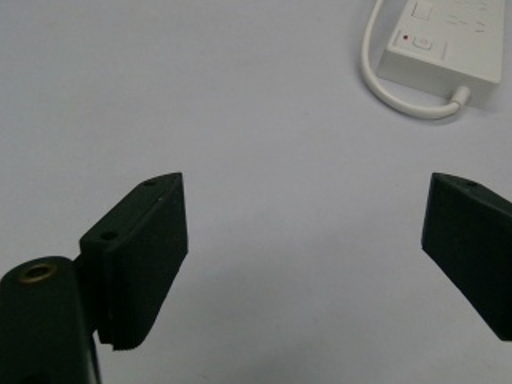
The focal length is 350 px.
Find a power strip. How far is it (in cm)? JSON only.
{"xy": [442, 56], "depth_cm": 25.8}
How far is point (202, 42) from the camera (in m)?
0.287
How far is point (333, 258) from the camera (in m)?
0.178
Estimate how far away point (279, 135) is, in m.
0.228
